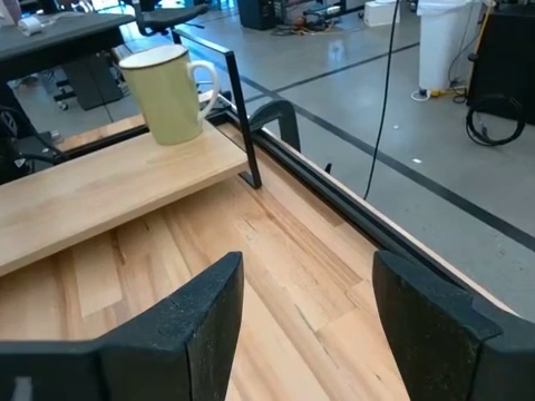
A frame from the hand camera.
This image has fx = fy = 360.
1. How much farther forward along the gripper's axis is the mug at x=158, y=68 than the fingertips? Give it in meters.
About 0.386 meters, forward only.
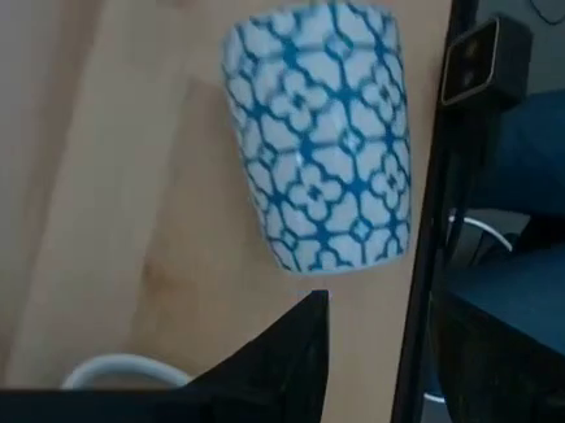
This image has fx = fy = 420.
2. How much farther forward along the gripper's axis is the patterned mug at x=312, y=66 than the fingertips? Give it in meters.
About 0.075 meters, forward only.
